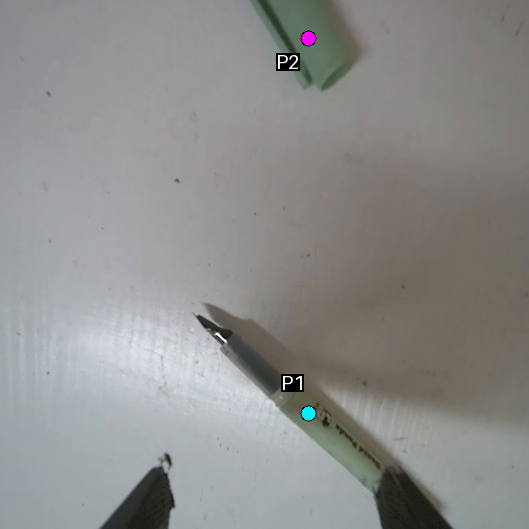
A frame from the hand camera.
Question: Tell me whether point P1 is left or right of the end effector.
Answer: right

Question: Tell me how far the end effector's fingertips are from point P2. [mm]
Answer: roughly 124 millimeters

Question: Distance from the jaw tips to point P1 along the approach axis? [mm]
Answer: roughly 35 millimeters

